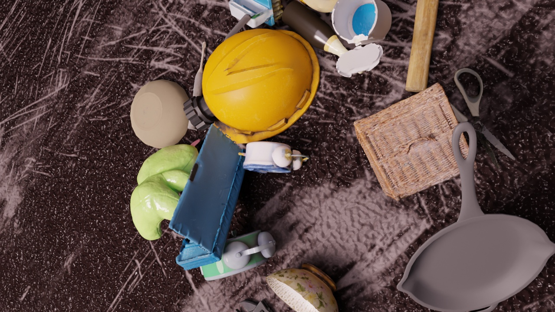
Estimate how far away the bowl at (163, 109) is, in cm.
85.9
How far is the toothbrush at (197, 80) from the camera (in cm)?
83.2
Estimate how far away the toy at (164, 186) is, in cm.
77.6
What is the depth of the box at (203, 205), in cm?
69.3
